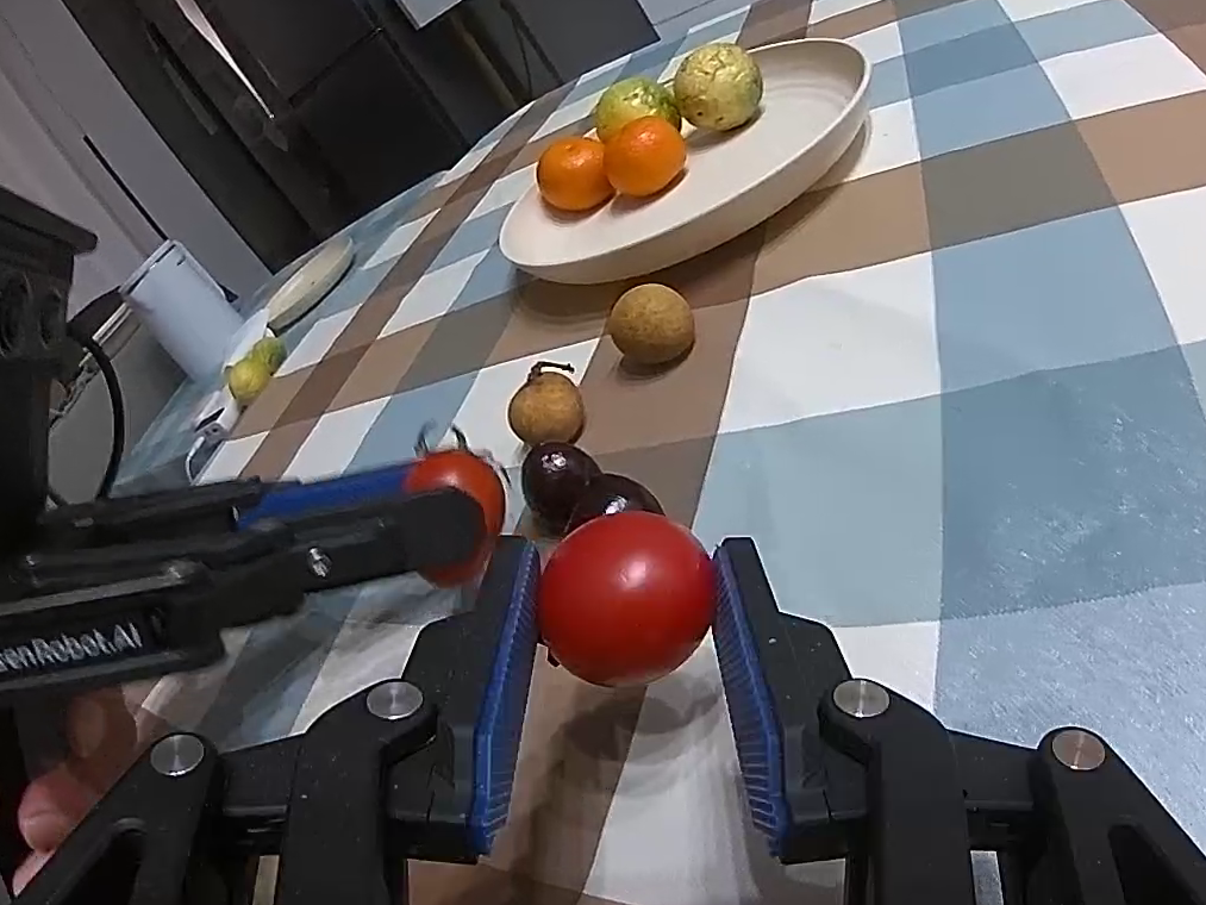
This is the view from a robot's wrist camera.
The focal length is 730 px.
To grasp the orange at pixel 644,154, the gripper must open about 4.0 cm.
The orange at pixel 644,154 has a depth from the camera of 34.8 cm.
The 3D distance between the orange at pixel 644,154 and the plate at pixel 644,245 comes to 9.3 cm.
